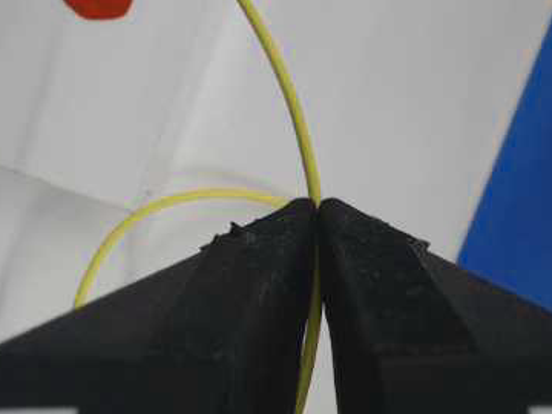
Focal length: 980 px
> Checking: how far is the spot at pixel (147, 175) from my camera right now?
around 24.6 cm
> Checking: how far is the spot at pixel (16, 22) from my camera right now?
around 22.5 cm
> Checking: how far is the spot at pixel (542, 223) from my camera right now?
around 28.6 cm
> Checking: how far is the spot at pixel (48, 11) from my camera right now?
around 22.5 cm
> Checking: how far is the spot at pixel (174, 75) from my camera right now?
around 23.3 cm
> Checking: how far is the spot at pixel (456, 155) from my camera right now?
around 27.3 cm
